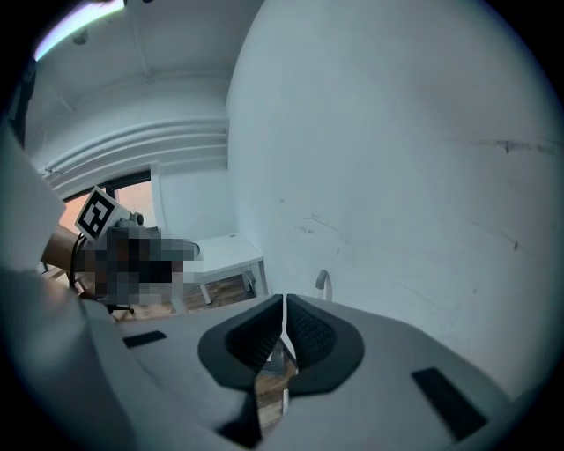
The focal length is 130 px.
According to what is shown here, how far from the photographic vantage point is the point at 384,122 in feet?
0.423

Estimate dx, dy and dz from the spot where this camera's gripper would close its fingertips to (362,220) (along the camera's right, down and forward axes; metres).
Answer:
(0.138, -0.068, 0.096)

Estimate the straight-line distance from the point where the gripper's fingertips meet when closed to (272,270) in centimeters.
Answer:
59.0

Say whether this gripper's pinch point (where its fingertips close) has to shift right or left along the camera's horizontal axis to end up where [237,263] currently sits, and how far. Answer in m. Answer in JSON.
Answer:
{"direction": "left", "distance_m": 0.254}

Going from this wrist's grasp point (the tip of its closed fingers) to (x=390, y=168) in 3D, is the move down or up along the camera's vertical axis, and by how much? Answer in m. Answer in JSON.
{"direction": "up", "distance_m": 0.137}

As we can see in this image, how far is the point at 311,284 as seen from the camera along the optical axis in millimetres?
372

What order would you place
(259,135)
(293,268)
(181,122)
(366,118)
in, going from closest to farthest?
(366,118), (293,268), (259,135), (181,122)

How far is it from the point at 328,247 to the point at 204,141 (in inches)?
83.19

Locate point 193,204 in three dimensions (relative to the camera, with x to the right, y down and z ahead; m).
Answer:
(-1.216, -0.336, 1.582)

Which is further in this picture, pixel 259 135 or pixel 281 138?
pixel 259 135

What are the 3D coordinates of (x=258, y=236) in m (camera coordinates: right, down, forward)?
(-0.150, 0.042, 0.790)

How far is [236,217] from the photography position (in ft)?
4.928

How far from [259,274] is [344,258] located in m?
0.653

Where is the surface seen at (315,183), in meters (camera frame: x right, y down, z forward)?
(0.071, -0.104, 0.288)

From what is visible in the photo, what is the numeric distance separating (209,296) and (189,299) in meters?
0.291

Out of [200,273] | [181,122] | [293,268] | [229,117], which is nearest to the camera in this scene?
[293,268]

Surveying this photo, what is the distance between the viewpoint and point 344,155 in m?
0.206

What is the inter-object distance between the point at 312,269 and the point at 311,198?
0.190 metres

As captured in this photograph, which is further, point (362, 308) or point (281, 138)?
point (281, 138)

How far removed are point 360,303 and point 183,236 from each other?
2032 mm

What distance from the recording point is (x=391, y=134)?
12.7 cm

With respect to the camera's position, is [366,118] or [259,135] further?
[259,135]

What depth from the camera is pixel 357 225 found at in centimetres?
21.3

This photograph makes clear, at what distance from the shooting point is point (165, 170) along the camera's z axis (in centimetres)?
133.0

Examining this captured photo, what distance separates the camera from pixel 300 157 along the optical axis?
31.3cm

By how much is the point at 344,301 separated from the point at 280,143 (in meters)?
0.473

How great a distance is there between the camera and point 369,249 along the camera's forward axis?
0.198 m
